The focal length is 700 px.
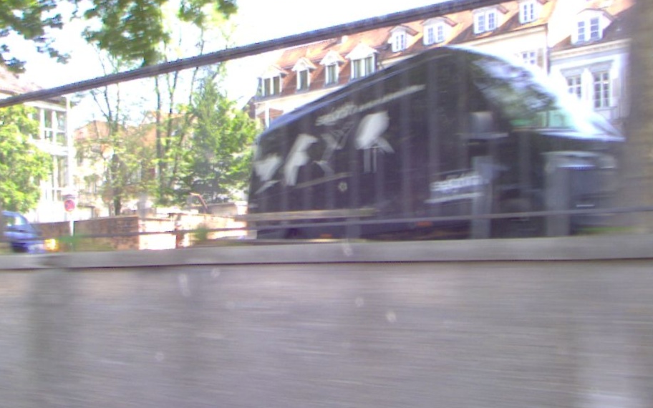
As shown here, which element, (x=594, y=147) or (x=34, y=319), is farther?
(x=594, y=147)

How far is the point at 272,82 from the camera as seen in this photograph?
353 cm

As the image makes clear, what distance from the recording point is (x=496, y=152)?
7290 millimetres

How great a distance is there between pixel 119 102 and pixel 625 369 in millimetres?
2995

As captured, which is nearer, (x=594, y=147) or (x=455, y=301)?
(x=455, y=301)

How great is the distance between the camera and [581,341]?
8.59ft

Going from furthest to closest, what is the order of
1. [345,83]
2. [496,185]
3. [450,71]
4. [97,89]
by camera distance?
[496,185] → [97,89] → [345,83] → [450,71]

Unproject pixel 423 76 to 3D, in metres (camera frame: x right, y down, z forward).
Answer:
(0.42, -0.54, 3.21)

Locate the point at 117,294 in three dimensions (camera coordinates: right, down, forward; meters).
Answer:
(-1.16, 0.48, 3.81)

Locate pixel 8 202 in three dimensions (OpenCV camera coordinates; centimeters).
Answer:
(-211, -1, 456)

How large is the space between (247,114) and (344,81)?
52 centimetres

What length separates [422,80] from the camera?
320 cm

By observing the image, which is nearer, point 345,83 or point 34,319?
point 345,83

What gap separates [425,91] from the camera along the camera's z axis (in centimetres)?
312

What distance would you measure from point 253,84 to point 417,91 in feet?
3.10

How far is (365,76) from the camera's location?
333 centimetres

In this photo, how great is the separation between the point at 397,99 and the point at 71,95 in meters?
2.15

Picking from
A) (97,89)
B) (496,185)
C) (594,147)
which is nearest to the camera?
(97,89)

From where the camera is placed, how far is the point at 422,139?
3.17 metres

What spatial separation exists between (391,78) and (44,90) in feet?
7.80

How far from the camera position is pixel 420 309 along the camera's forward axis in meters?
2.95

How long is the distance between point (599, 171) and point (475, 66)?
4.11 m

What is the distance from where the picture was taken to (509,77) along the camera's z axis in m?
2.96
